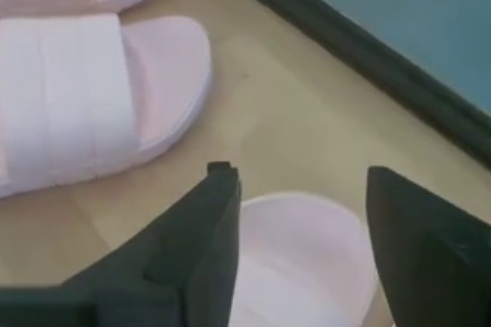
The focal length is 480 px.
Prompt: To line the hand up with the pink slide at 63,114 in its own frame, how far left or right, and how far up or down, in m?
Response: 0.121m left and 0.039m down.

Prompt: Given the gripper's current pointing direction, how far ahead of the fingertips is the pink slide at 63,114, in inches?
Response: Approximately 6.0in.

